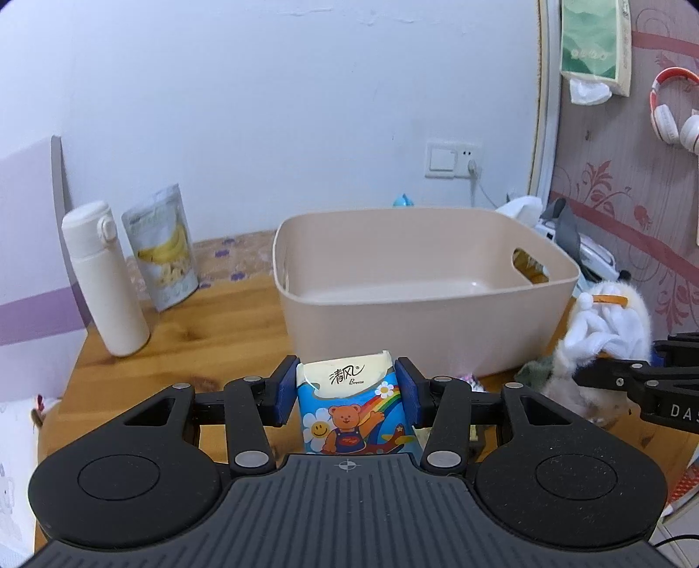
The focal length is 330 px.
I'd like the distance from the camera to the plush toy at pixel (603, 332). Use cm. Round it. The depth is 15 cm.
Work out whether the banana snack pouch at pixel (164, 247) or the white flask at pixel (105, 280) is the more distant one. The banana snack pouch sits farther back.
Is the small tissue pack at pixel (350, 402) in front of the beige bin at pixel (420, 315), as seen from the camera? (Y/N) Y.
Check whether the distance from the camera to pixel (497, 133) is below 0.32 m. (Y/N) N.
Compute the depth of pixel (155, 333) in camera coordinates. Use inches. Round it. Around 15 in.
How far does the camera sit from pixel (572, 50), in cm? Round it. About 48 cm from the camera.
